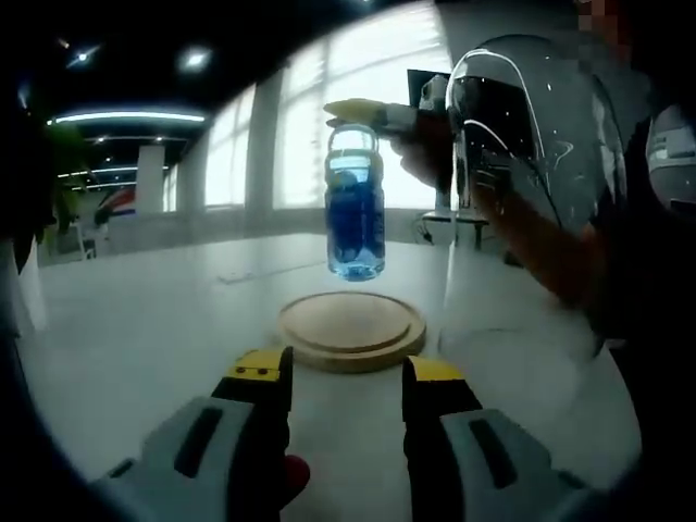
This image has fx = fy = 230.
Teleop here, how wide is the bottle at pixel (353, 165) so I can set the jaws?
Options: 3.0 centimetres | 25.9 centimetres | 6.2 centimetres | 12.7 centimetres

6.2 centimetres

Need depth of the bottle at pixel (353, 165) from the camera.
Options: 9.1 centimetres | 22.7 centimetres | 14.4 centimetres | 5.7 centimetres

22.7 centimetres

